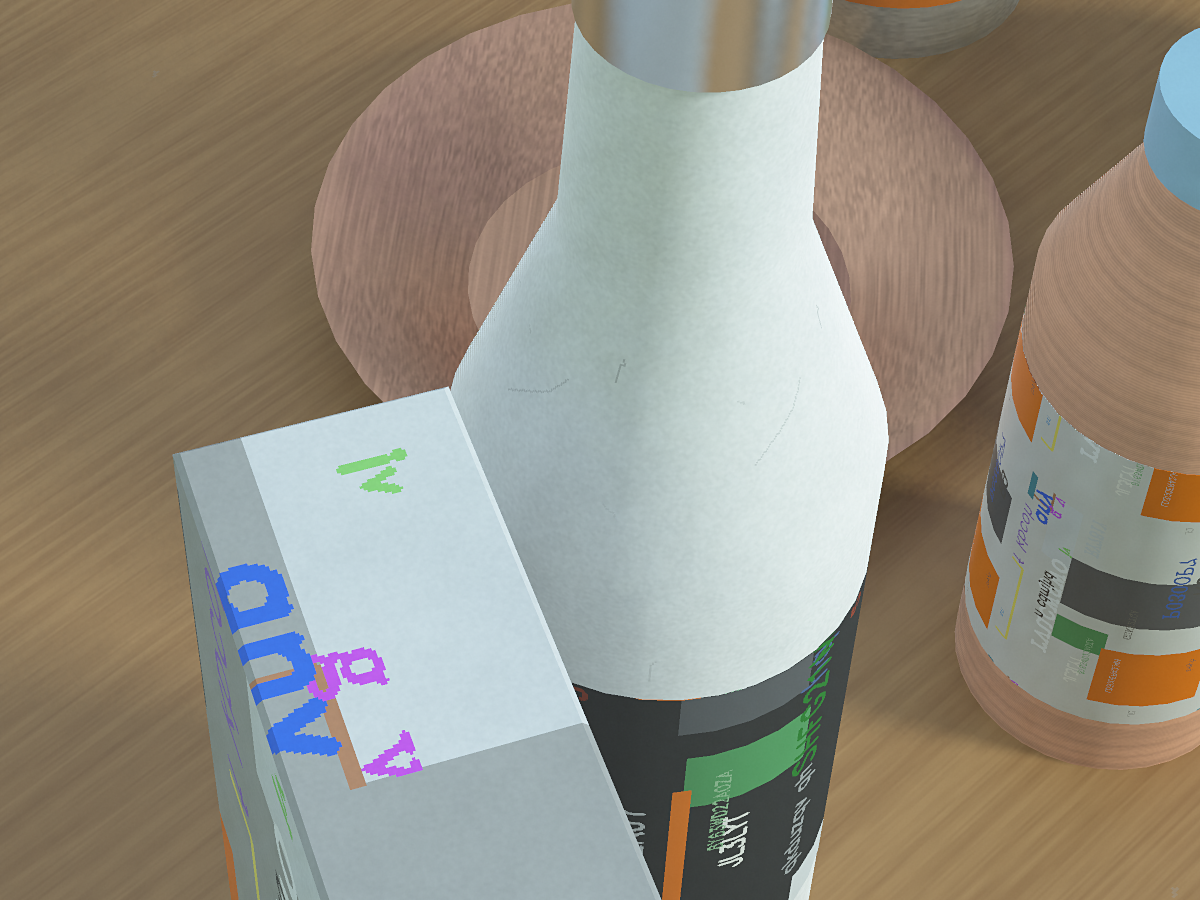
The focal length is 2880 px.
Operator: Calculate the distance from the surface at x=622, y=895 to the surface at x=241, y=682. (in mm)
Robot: 54
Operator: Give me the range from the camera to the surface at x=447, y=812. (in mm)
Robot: 315
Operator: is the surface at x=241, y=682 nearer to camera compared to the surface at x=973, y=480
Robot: Yes.
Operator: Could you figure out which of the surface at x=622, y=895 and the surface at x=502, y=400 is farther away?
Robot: surface at x=502, y=400
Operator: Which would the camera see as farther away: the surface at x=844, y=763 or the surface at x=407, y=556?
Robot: surface at x=844, y=763
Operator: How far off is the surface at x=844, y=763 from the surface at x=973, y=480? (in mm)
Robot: 72
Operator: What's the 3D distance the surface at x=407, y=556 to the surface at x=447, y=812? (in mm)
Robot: 35
